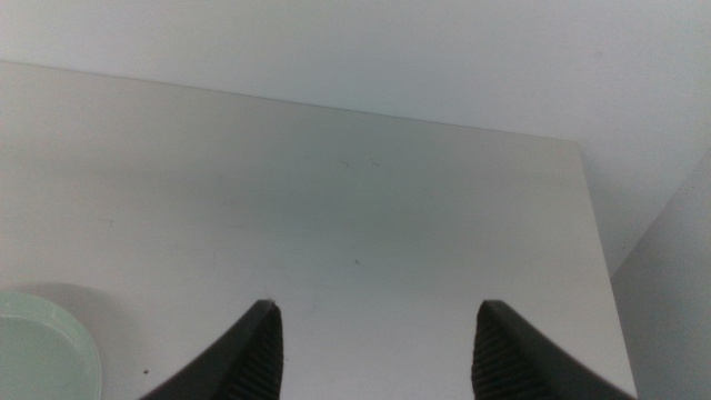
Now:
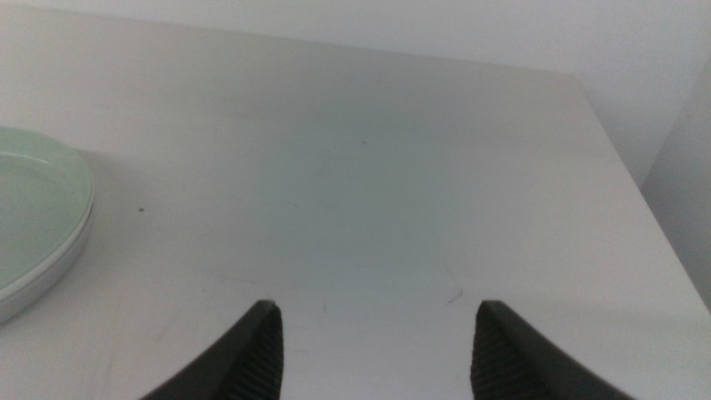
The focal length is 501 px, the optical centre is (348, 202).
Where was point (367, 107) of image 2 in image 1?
[361, 211]
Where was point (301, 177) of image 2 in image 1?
[293, 321]
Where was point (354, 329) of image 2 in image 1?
out of view
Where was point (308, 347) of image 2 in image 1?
out of view
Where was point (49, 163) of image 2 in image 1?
[59, 327]
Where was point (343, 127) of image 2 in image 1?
[337, 243]
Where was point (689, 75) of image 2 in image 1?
[695, 150]
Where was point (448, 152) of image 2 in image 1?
[436, 279]
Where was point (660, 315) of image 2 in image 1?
out of view
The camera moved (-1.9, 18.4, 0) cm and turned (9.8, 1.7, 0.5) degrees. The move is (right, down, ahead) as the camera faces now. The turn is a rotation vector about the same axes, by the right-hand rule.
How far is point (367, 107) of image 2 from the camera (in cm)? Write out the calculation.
In image 1: (361, 211)
Lens distortion: small
Without the rotation = (361, 211) rotated by (-9.8, -1.7, -0.5) degrees = (347, 298)
Shift in y = 298 - 107 = 191 px
Pixels from centre = 298 - 202 = 96 px
Depth = (focal length * move down - pixels from centre * move ahead) / shift = (501 * 18.4 - 96 * 0) / 191 = (9218.4 - 0) / 191 = 9218.4 / 191 = 48.3 cm
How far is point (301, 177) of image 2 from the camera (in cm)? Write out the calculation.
In image 1: (293, 321)
Lens distortion: small
Without the rotation = (293, 321) rotated by (-9.8, -1.7, -0.5) degrees = (276, 418)
Shift in y = 418 - 177 = 241 px
Pixels from centre = 418 - 202 = 216 px
Depth = (focal length * move down - pixels from centre * move ahead) / shift = (501 * 18.4 - 216 * 0) / 241 = (9218.4 - 0) / 241 = 9218.4 / 241 = 38.3 cm
